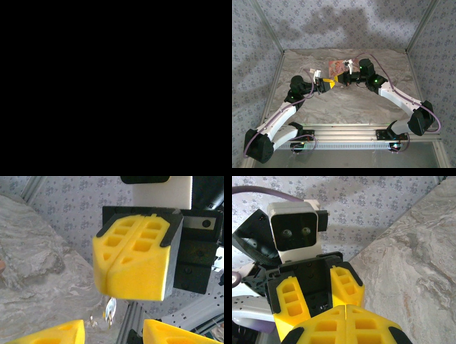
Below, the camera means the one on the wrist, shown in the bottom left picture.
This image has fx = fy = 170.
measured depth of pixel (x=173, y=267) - 11.2 centimeters
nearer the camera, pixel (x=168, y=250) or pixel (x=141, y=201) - pixel (x=168, y=250)
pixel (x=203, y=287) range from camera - 13.8 centimeters
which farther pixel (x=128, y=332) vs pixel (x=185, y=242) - pixel (x=128, y=332)
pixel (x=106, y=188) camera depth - 74.0 centimeters
